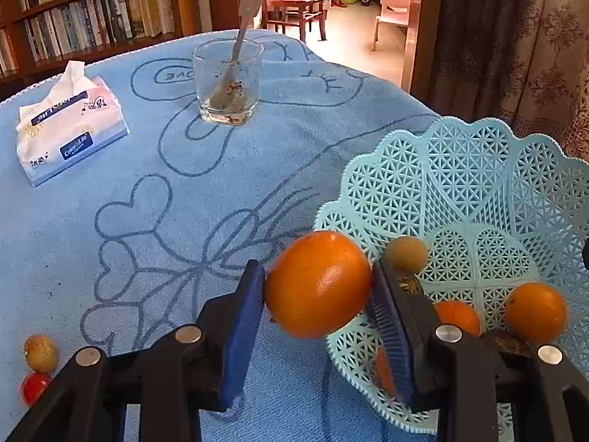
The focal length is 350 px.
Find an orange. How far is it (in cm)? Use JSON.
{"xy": [318, 284], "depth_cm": 11.2}
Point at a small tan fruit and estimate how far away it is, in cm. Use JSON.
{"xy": [406, 253], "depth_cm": 20.6}
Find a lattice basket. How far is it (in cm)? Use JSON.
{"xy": [480, 168], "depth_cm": 24.1}
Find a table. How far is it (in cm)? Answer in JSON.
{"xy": [39, 248], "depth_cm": 21.8}
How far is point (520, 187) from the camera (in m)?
0.230
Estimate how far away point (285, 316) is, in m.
0.113
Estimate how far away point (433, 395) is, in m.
0.063
